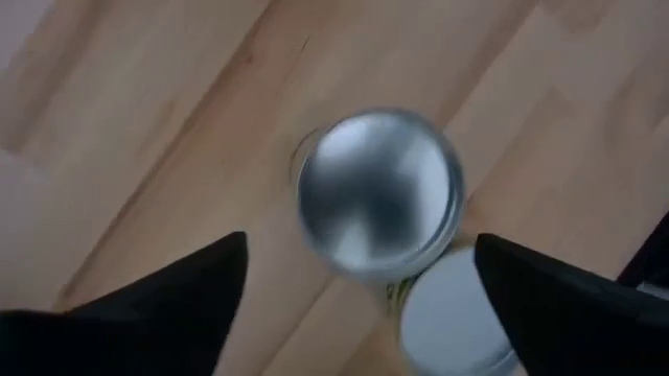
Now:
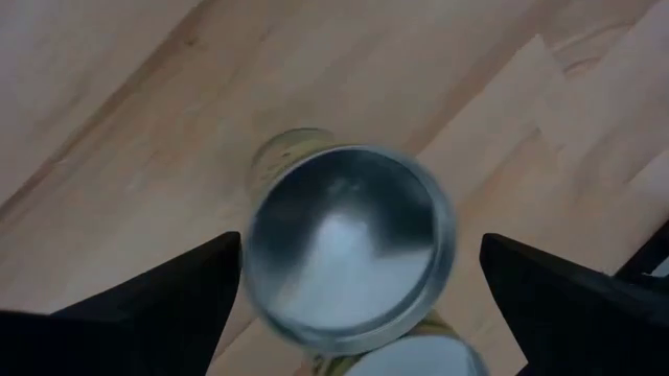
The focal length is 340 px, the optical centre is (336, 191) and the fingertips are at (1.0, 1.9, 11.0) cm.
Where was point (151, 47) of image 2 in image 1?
[219, 69]
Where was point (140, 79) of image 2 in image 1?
[212, 96]
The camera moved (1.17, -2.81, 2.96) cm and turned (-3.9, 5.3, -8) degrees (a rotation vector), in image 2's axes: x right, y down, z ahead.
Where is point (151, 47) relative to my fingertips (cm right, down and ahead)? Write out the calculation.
In image 1: (219, 69)
Lens distortion: small
With the camera's turn undone = (219, 69) rotated by (3.9, -5.3, 8) degrees = (200, 19)
Shift in x = 200 - 151 = 49 px
Pixels from centre = 200 - 336 = -136 px
Depth = (focal length * move right - pixels from centre * move ahead) / shift = (340 * 1.17 - (-136) * 2.96) / 49 = (397.8 - (-402.56)) / 49 = 800.36 / 49 = 16.3 cm
Right of the camera ≈ -9.0 cm
Down from the camera ≈ -7.0 cm
Offset = (right, down, depth) - fingertips = (-9.0, -7.0, 16.3) - (1.0, 1.9, 11.0) = (-10.0, -8.9, 5.3) cm
If I closed now, would that point be between the fingertips? no
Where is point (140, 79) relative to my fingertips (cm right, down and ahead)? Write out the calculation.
In image 1: (212, 96)
Lens distortion: small
With the camera's turn undone = (212, 96) rotated by (3.9, -5.3, 8) degrees = (189, 47)
Shift in x = 189 - 140 = 49 px
Pixels from centre = 189 - 336 = -147 px
Depth = (focal length * move right - pixels from centre * move ahead) / shift = (340 * 1.17 - (-147) * 2.96) / 49 = (397.8 - (-435.12)) / 49 = 832.92 / 49 = 17.0 cm
Right of the camera = (x - centre x) * depth / focal length = (140 - 336) * 17.0 / 340 = -9.8 cm
Down from the camera = (y - centre y) * depth / focal length = (79 - 191) * 17.0 / 340 = -5.6 cm
Offset = (right, down, depth) - fingertips = (-9.8, -5.6, 17.0) - (1.0, 1.9, 11.0) = (-10.8, -7.5, 6.0) cm
If I closed now, would that point be between the fingertips? no
